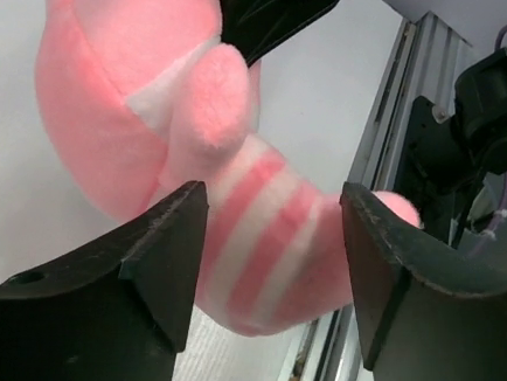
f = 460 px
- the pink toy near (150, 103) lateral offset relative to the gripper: Left 1.6in.
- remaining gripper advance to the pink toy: 0.8in.
